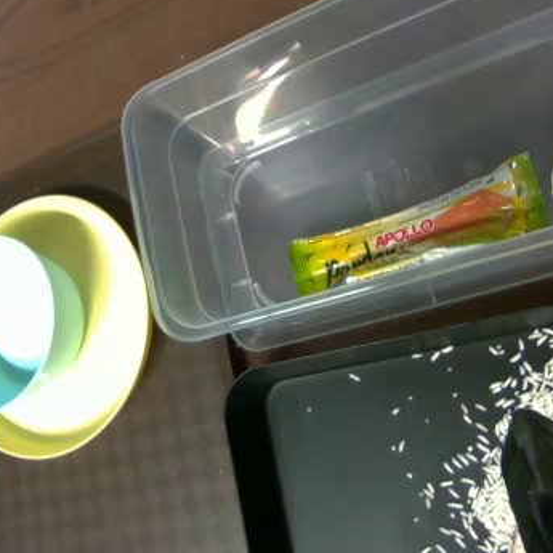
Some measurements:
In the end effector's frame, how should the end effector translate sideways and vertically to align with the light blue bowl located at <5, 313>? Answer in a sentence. To line the gripper up with the light blue bowl located at <5, 313> in its own frame, it should move 7.2 inches to the left and 5.2 inches down.
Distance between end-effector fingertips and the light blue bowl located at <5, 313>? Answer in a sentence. It's 14.0 inches.
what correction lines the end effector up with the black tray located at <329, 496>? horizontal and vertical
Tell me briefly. Approximately 1.9 inches to the right and 6.7 inches down.
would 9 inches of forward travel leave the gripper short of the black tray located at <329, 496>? No
